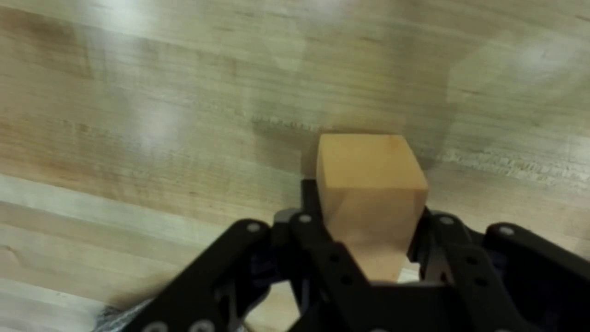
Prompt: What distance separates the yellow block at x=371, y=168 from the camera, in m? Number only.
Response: 0.131

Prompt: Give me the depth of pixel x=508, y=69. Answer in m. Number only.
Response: 0.129

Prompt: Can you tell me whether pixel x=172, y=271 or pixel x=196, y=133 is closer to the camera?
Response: pixel x=196, y=133

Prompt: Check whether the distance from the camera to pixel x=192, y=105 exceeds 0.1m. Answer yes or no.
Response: Yes

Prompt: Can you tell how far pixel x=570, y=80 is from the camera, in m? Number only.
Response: 0.128

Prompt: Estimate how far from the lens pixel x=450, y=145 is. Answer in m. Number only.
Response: 0.151

